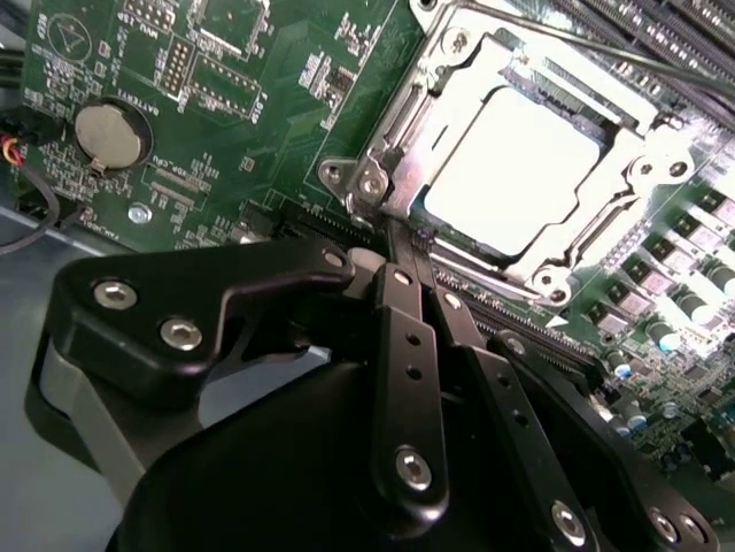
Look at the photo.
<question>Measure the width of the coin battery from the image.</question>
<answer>2.3 cm.</answer>
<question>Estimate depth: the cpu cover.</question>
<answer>13.4 cm.</answer>
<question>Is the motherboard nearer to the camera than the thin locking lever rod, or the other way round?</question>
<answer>The thin locking lever rod.</answer>
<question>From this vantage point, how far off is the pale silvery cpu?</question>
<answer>13.5 cm.</answer>
